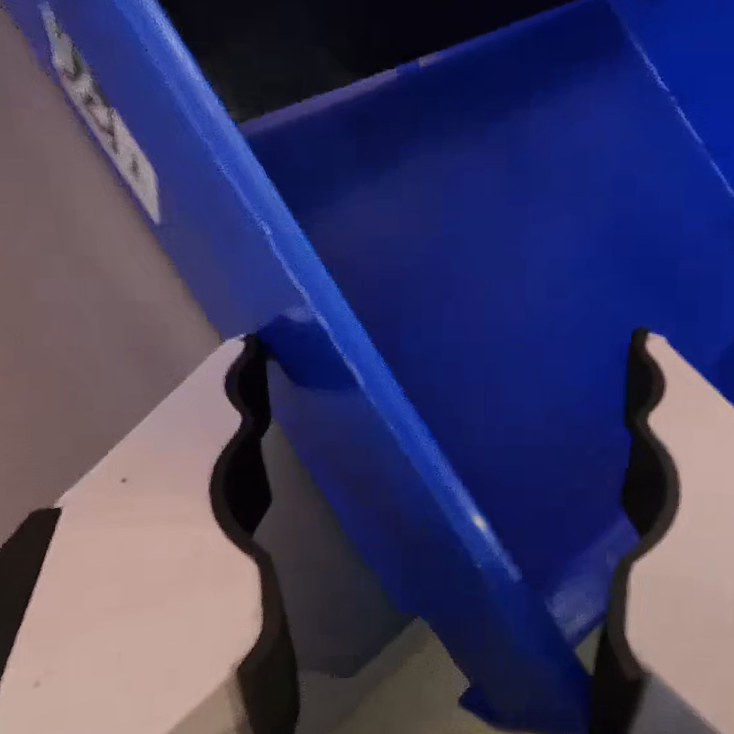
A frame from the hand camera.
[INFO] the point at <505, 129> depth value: 236 mm
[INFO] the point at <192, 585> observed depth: 80 mm
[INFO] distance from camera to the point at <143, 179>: 158 mm
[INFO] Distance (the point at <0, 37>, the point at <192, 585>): 171 mm
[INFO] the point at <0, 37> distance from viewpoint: 196 mm
